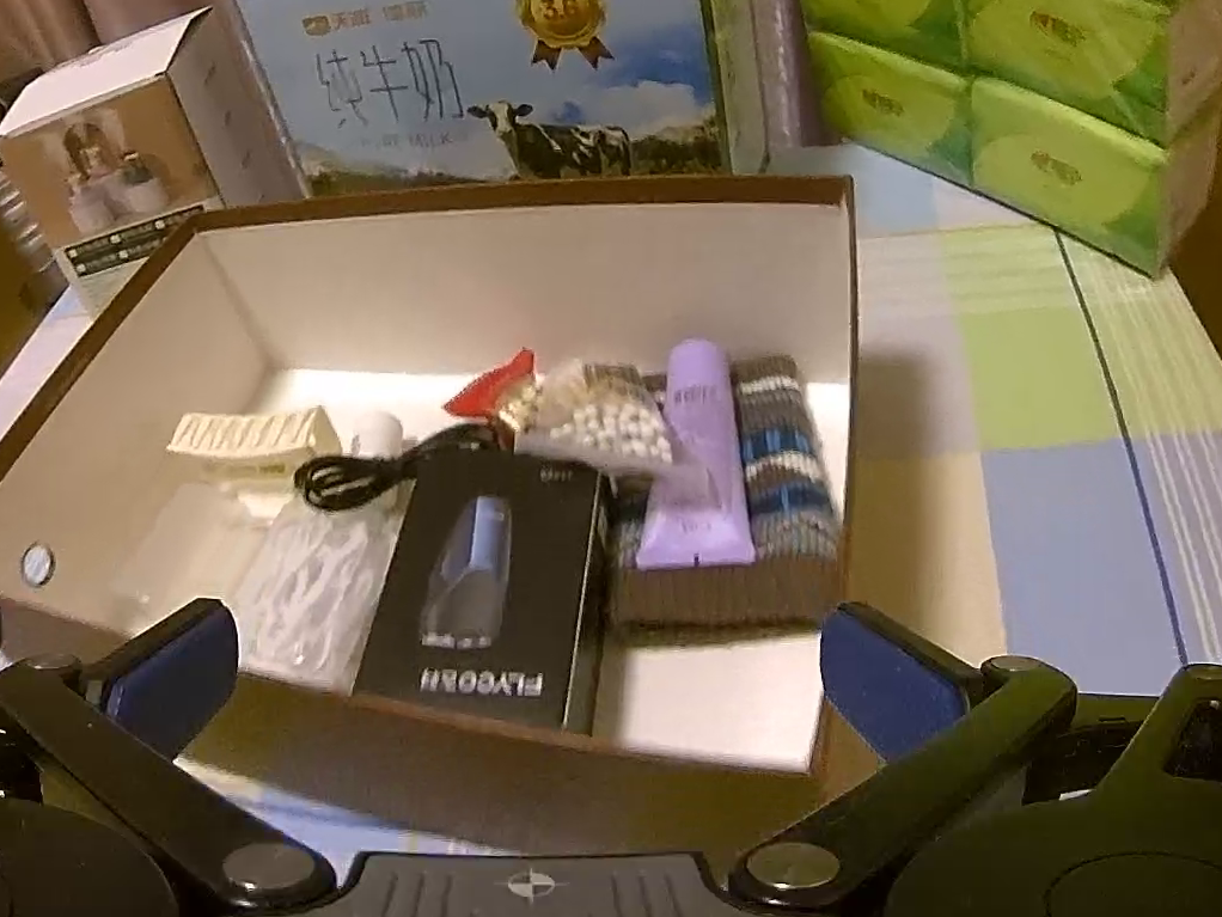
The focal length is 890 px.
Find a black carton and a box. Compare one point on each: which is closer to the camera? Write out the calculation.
Black carton: at (488, 611), depth ≈ 31.5 cm
Box: at (555, 34), depth ≈ 42.8 cm
Depths: 31.5 < 42.8
Closer: black carton
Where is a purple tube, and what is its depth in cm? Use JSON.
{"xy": [695, 519], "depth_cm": 34.4}
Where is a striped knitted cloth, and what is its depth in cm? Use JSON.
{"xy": [794, 584], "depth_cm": 31.8}
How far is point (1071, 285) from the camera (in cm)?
42.3
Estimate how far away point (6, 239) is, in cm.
128.2
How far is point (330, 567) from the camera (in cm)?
37.4
